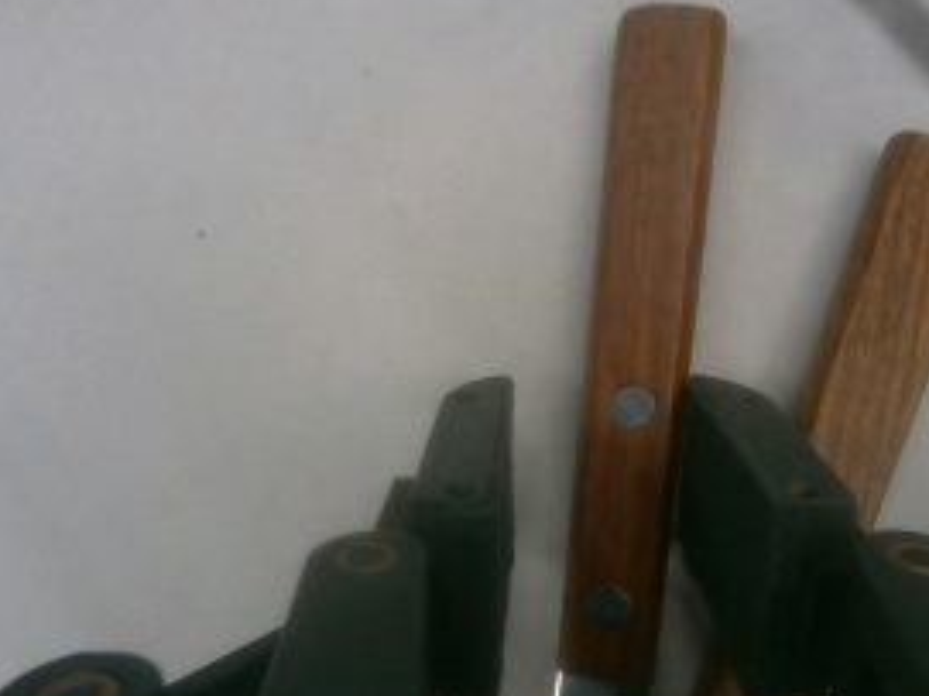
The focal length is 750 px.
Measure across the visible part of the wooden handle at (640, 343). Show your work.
Real size ~ 1.1 cm
Edge pixels: (592, 339), (687, 348)
Size in pixels = sqrt((687 - 592)**2 + (348 - 339)**2) = 95 px
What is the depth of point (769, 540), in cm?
6.9
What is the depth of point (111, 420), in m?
0.120
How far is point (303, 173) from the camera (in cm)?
12.2
